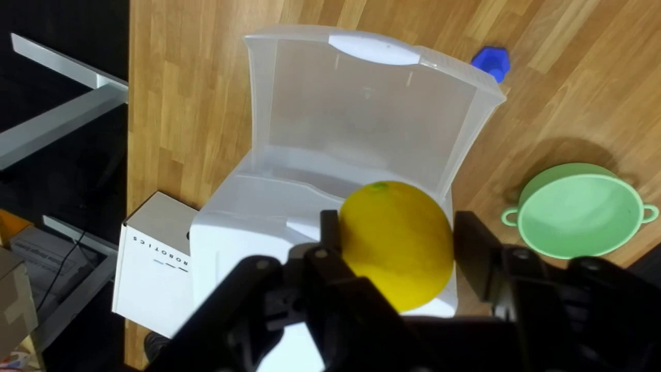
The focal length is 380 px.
dist the lemon near (400, 247) to the white box near (152, 278): 0.81 m
the spot at pixel (103, 304) z distance from camera: 2.36 m
more distant of the white box near (152, 278) / the lemon near (400, 247): The white box
farther of the spot at pixel (418, 256) and the spot at pixel (487, 185): The spot at pixel (487, 185)
nearest to cam (the spot at pixel (174, 30)|the spot at pixel (111, 66)): The spot at pixel (174, 30)
distance from the spot at pixel (556, 104) to the spot at pixel (166, 129): 0.65 m
the spot at pixel (556, 104) vs the spot at pixel (166, 129) farther: The spot at pixel (166, 129)
distance between the spot at pixel (487, 185) and the spot at pixel (418, 256): 0.51 m
